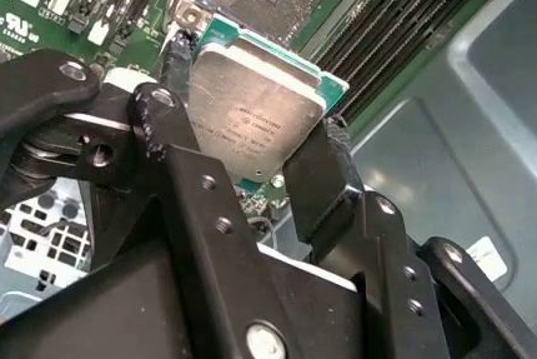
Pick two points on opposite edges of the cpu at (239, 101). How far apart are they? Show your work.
Actual span ~ 4.1 cm
Edges: (190, 73), (305, 139)
Apparent span = sqrt((305 - 190)**2 + (139 - 73)**2) = 133 px
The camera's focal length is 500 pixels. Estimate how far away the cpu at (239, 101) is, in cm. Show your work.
Distance from the camera = focal length * actual span / apparent span = 500 * 4.1 / 133 = 15.4 cm
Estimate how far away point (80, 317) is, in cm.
6.1
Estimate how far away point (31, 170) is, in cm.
10.1
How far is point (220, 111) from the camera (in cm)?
14.7
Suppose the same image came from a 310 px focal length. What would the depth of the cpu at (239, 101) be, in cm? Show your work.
Distance from the camera = focal length * actual span / apparent span = 310 * 4.1 / 133 = 9.6 cm
